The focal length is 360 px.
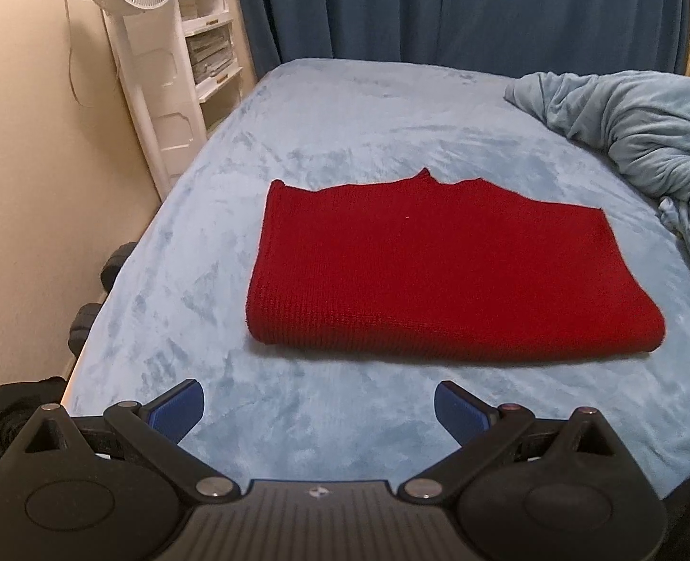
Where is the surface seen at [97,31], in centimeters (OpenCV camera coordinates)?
(-71.5, -76.6, 67.3)

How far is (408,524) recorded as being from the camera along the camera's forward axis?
0.050m

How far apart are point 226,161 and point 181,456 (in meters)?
0.655

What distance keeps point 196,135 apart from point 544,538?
1219 millimetres

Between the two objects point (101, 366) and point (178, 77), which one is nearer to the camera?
point (101, 366)

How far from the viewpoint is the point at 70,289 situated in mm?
750

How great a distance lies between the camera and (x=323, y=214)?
45.1 cm

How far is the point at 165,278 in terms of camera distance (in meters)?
0.416

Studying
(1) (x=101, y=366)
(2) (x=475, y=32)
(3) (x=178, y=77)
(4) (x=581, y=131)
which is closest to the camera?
(1) (x=101, y=366)

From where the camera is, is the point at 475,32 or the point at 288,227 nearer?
the point at 288,227

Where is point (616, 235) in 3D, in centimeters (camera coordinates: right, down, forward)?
(48.8, -8.6, 49.8)

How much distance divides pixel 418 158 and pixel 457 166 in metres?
0.075

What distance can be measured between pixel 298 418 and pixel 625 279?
48.0 cm

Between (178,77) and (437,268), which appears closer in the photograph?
(437,268)

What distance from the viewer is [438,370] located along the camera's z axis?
329 mm

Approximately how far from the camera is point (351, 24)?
44.17 inches

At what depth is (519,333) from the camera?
0.337 metres

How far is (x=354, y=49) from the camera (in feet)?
3.952

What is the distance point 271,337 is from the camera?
0.333 metres

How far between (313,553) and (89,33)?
1.217 meters

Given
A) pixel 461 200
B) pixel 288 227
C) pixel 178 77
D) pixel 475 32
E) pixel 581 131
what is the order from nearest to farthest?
pixel 288 227, pixel 461 200, pixel 581 131, pixel 178 77, pixel 475 32

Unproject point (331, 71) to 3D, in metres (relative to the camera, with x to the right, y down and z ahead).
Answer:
(-0.037, -0.743, 1.113)

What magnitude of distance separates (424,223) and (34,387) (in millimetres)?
657
